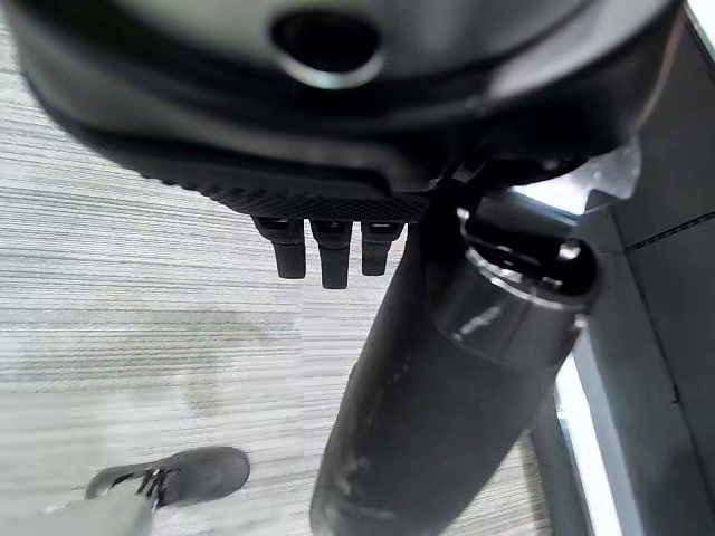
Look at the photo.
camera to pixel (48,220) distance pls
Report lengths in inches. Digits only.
19.5
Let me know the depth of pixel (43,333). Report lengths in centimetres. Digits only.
45.3
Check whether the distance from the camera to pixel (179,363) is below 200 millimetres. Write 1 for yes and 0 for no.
0
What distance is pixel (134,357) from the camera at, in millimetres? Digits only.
481
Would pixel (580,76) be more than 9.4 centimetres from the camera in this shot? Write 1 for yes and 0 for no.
0
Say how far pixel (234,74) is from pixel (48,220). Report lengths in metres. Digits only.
0.650
